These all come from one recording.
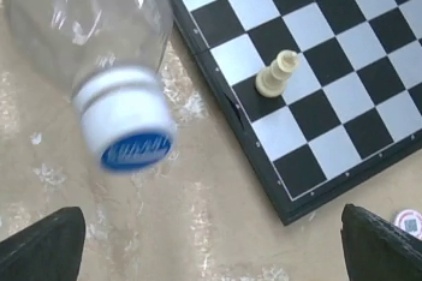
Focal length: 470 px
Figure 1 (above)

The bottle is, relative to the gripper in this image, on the left.
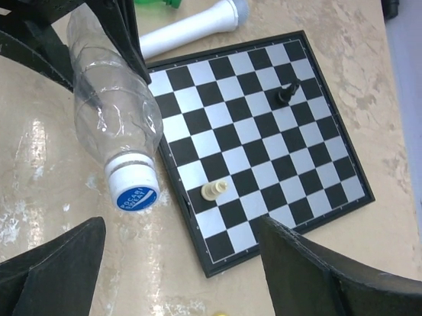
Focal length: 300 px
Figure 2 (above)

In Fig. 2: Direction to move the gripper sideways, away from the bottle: right.
